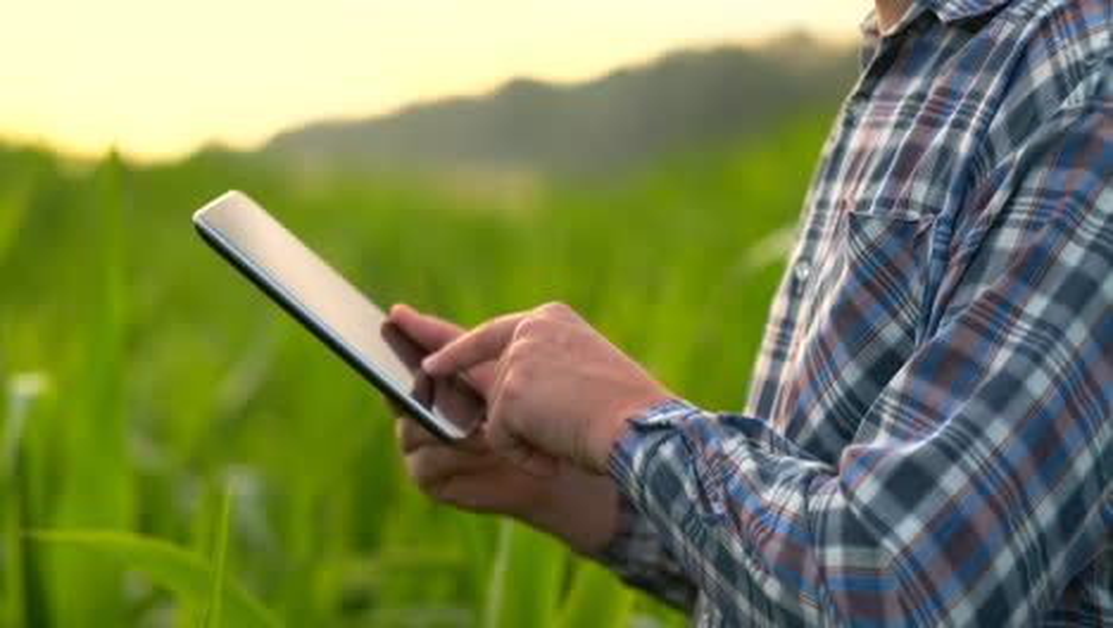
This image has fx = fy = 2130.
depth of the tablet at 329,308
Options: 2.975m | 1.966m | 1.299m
1.299m
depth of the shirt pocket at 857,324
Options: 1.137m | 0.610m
1.137m
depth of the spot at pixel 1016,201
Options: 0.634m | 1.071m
1.071m
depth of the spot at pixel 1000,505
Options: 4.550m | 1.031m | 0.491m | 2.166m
1.031m
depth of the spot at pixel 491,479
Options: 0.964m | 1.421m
1.421m
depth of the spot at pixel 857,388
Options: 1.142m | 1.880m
1.142m
